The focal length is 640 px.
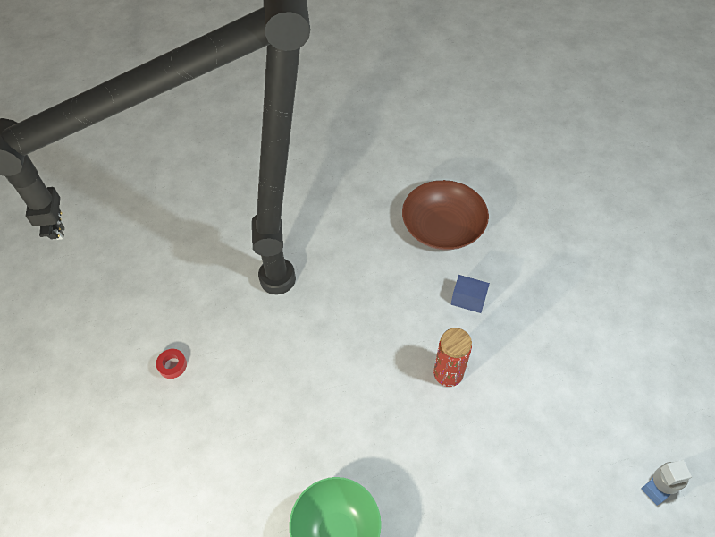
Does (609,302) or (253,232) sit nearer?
(253,232)

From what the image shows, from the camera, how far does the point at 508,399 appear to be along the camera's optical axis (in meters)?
1.253

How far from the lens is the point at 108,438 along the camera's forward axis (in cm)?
122.7

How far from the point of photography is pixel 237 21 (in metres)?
0.864

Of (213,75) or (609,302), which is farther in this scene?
(213,75)

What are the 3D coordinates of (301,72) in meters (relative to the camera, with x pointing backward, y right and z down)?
(-1.785, -0.157, -0.550)

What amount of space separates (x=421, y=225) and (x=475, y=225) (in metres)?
0.123

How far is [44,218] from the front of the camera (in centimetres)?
110.0

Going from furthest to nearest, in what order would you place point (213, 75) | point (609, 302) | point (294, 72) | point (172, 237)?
point (213, 75), point (172, 237), point (609, 302), point (294, 72)

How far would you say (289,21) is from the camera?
834 mm

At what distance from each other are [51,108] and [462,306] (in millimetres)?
857

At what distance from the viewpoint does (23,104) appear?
173.6 cm

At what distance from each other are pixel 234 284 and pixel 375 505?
0.576 m

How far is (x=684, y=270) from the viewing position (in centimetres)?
140.6

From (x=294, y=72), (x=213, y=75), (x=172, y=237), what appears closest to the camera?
(x=294, y=72)

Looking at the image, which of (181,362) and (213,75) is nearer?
(181,362)

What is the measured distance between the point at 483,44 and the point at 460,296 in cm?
87.8

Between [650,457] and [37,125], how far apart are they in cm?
119.3

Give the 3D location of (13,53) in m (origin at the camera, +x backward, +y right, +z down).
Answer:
(-1.854, -1.002, -0.626)

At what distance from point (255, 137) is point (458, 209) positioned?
0.564 meters

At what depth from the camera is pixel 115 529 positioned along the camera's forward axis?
3.727 feet

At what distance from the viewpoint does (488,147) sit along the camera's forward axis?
1.617m

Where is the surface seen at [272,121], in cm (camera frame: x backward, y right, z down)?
(-99.1, -13.3, -22.9)
